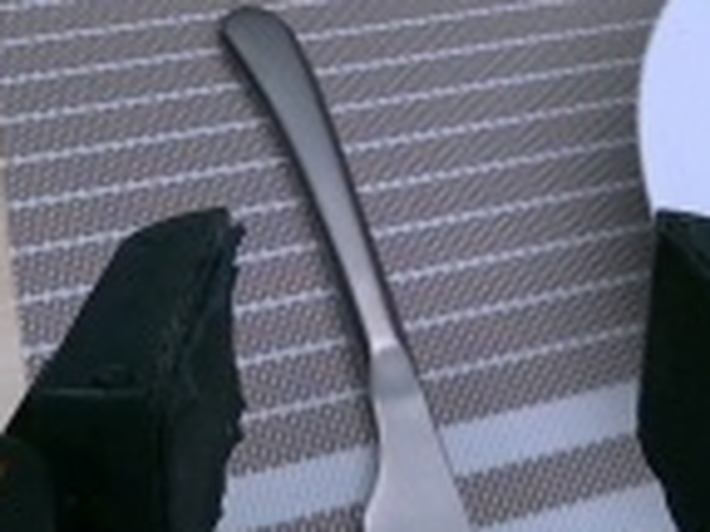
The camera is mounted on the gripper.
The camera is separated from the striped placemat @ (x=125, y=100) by 26.4 cm.
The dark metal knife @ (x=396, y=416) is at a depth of 22.3 cm.
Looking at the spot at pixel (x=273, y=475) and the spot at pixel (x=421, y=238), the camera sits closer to the spot at pixel (x=273, y=475).
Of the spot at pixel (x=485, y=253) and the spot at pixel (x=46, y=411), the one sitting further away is the spot at pixel (x=485, y=253).
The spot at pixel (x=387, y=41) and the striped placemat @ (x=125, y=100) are 7.1 cm apart.
